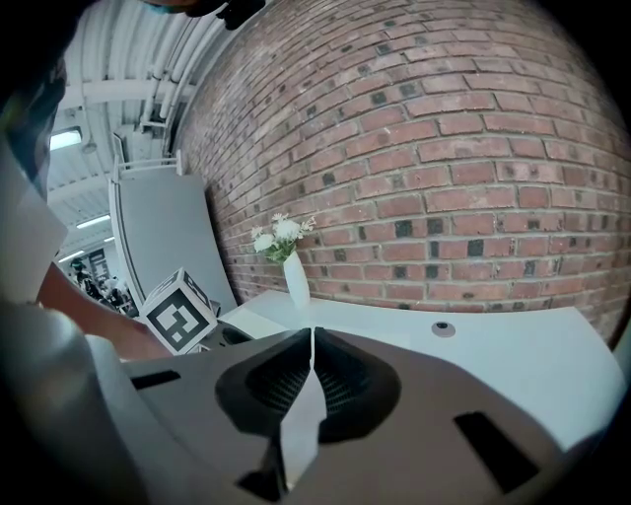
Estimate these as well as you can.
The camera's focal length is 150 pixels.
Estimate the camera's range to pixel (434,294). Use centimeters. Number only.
33.1

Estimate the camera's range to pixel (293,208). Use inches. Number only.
20.1

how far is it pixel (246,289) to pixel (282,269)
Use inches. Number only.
16.9

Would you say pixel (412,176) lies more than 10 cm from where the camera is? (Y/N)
Y.

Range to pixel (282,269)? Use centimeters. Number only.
63.9

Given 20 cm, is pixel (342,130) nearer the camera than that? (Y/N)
N.

